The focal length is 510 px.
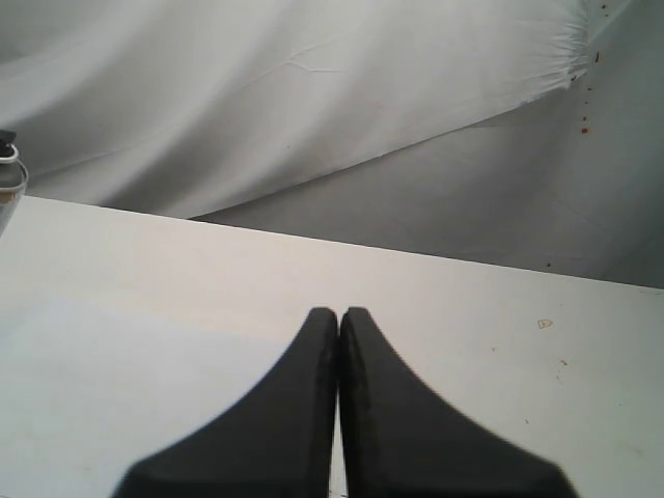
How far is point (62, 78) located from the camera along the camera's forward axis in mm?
1110

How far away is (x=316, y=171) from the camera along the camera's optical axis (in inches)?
40.24

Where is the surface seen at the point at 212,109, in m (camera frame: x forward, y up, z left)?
(1.031, 0.241, 0.239)

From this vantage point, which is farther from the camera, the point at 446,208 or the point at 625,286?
the point at 446,208

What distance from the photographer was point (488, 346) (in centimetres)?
52.7

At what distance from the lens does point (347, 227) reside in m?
1.06

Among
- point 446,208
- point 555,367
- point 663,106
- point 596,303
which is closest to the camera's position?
point 555,367

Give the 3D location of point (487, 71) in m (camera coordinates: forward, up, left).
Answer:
(0.845, 0.260, -0.256)

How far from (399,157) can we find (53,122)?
2.583ft

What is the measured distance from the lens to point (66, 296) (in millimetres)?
598

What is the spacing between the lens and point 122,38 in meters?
1.02

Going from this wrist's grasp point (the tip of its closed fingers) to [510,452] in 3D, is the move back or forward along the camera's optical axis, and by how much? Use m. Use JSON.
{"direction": "back", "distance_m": 0.060}

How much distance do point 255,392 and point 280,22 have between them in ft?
3.06

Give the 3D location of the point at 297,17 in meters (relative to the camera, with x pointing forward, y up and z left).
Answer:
(0.909, 0.375, 0.060)

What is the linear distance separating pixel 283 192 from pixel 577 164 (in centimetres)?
55.4

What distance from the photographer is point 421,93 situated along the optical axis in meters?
0.89

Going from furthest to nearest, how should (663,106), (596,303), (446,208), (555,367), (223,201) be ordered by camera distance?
(223,201) > (446,208) > (663,106) > (596,303) > (555,367)

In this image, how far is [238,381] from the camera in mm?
462

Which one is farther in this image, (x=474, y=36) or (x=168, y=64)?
(x=168, y=64)

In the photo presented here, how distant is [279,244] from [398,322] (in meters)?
0.26

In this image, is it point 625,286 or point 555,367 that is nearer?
point 555,367

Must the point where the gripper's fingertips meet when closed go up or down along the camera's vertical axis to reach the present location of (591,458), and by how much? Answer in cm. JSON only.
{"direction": "down", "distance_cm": 14.0}

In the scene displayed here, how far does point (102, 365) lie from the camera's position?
1.564 ft

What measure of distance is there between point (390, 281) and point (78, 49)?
862 millimetres

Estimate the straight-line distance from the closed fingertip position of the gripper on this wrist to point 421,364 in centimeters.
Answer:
39.6

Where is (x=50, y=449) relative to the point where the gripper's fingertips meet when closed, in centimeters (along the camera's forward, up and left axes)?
(26.3, -13.0, 21.0)

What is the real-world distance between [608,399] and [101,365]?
457mm
